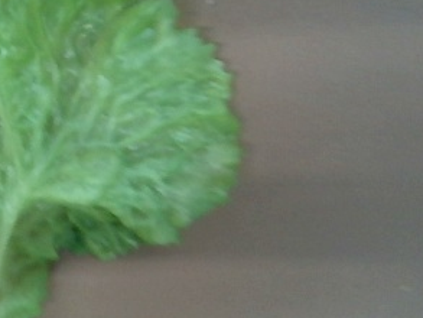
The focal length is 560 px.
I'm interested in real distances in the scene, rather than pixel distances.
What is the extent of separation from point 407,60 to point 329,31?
3.0 cm

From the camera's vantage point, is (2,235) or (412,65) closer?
(2,235)

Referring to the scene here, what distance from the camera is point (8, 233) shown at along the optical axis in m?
0.19

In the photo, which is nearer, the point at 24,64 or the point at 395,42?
the point at 24,64

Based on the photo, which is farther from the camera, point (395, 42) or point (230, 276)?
point (230, 276)

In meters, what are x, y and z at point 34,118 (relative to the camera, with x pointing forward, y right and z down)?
(0.175, -0.058, -0.013)

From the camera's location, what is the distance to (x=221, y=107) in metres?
0.20

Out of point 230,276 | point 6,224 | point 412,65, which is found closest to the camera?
point 6,224

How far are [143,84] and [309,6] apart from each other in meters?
0.06

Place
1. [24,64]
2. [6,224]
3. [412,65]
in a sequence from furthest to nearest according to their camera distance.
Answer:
[412,65] → [6,224] → [24,64]

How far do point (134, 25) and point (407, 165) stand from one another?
0.12m

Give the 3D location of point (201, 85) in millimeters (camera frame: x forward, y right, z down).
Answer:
(194, -4, -25)

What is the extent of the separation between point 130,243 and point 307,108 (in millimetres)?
85

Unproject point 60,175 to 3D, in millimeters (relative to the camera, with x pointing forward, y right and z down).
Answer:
(184, -51, 6)

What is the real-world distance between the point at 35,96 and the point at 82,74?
1.7 centimetres

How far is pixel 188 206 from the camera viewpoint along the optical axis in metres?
0.20

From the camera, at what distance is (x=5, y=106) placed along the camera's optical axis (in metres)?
0.17

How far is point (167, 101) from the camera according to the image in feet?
0.63

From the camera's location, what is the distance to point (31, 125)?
17.6 cm

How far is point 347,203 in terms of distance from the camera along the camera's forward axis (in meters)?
0.23

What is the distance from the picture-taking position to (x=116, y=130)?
0.615ft

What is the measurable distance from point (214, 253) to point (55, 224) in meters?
0.07

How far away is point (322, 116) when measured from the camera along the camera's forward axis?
0.21 metres
